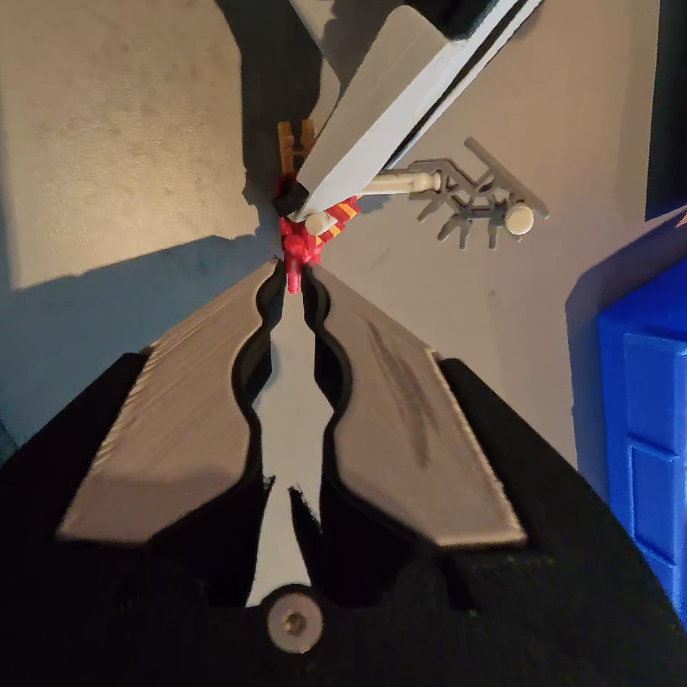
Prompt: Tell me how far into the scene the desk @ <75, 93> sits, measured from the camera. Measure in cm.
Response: 11.8cm

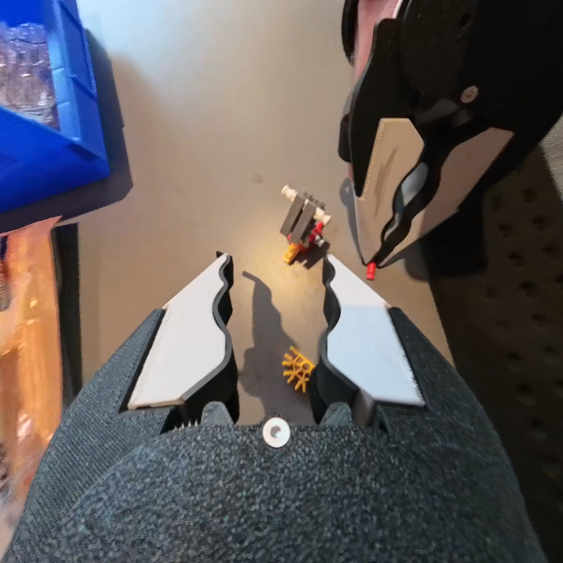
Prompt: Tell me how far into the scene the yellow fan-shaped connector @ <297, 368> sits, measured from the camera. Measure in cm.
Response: 19.3cm

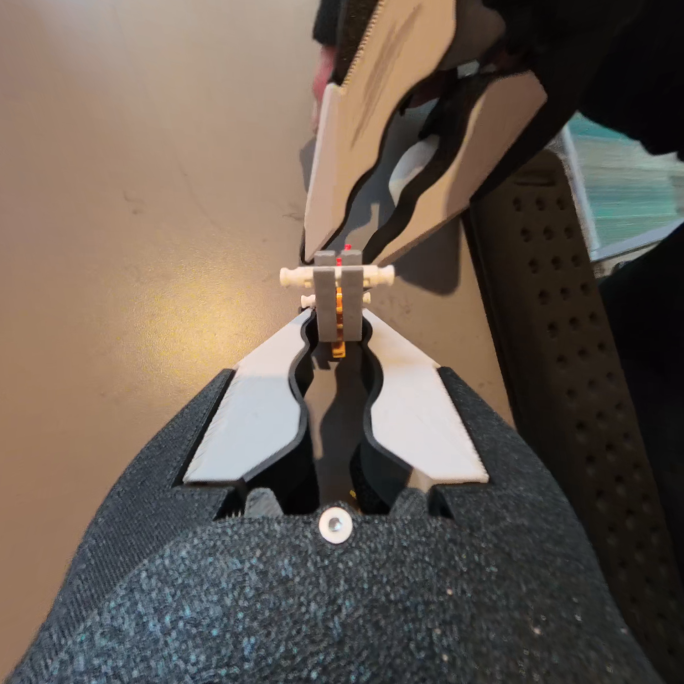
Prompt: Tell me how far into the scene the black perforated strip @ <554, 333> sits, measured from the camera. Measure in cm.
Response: 18.7cm

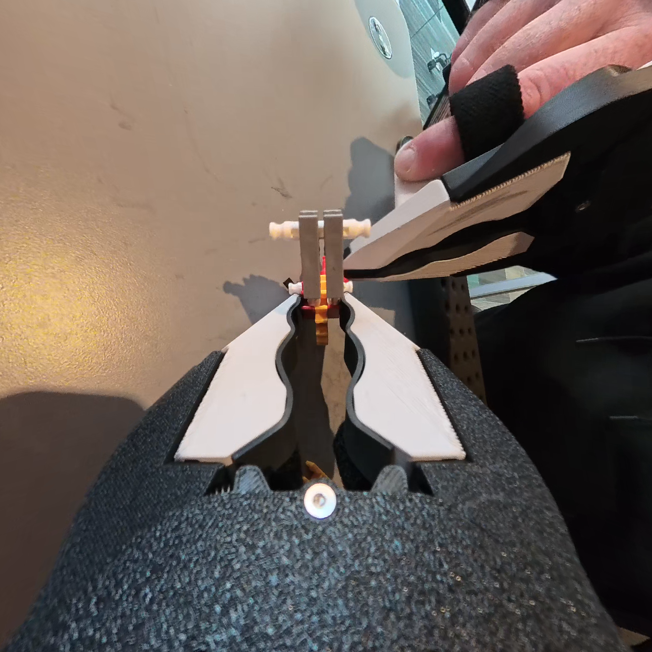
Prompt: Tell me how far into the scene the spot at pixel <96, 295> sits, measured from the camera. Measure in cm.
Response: 9.5cm

